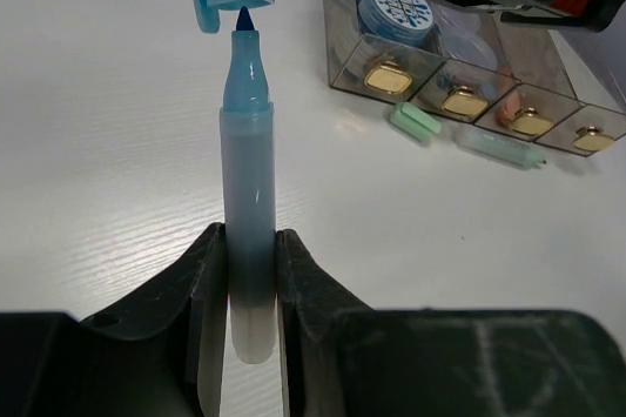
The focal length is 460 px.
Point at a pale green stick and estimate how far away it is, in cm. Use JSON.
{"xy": [415, 120], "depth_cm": 41.1}
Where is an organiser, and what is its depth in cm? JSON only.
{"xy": [585, 108], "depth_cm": 42.5}
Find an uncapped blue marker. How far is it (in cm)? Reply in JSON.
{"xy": [248, 168], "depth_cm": 12.8}
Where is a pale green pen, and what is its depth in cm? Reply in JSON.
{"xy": [503, 147], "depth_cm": 43.6}
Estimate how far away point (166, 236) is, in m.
0.293
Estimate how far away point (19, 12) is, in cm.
33.8
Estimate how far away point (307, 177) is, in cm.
35.5
